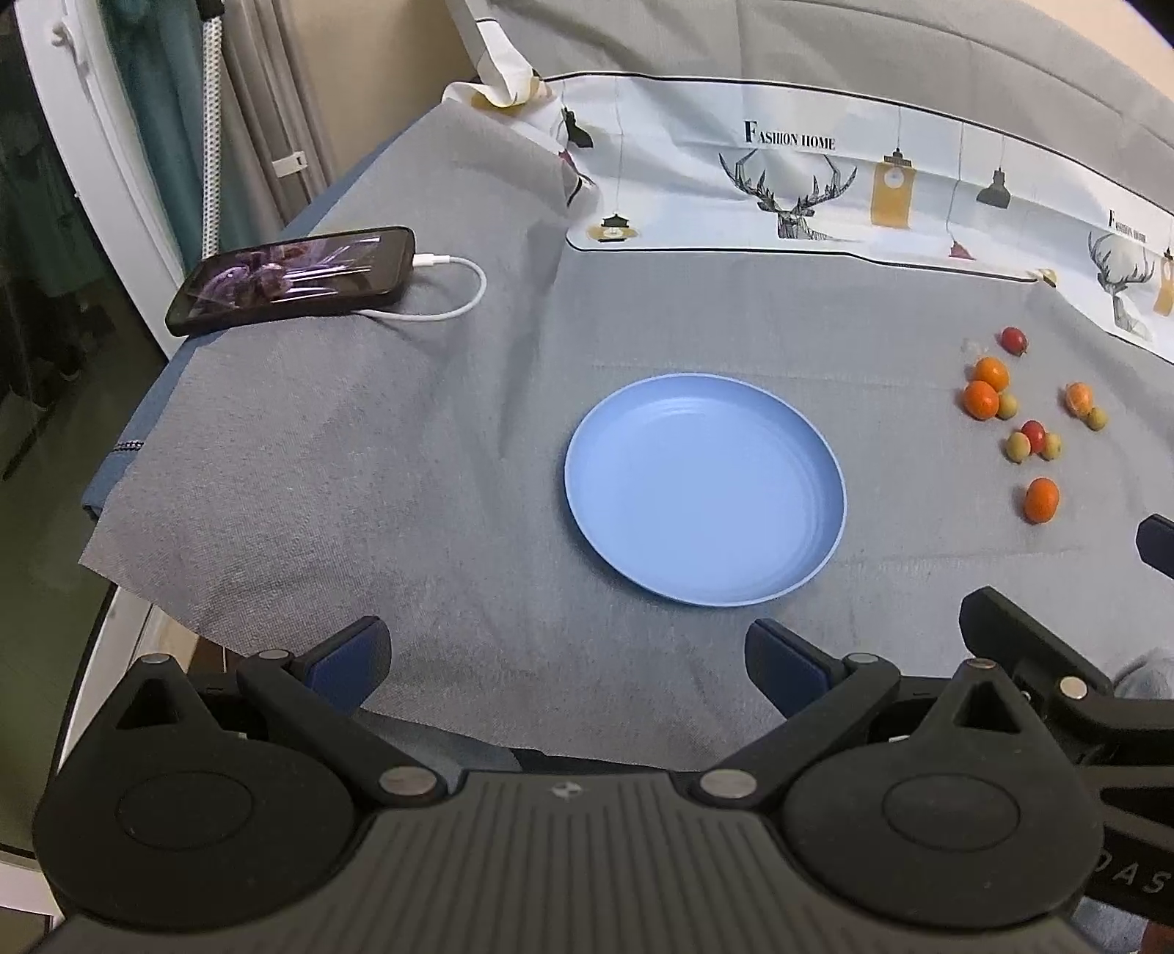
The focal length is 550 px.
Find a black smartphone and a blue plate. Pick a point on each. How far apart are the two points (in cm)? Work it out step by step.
Black smartphone: pixel (340, 273), depth ~ 28.6 cm
Blue plate: pixel (698, 481), depth ~ 38.6 cm
Difference in the image plane ~ 25.9 cm
Depth difference = 38.6 - 28.6 = 10.0 cm
Straight-line distance = sqrt(difference in the image plane**2 + depth difference**2) = sqrt(25.9**2 + 10.0**2) = 27.8 cm
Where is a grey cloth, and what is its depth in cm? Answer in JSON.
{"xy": [323, 472], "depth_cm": 23.8}
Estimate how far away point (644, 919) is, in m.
0.039
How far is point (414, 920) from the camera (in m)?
0.037
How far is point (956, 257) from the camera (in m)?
0.550
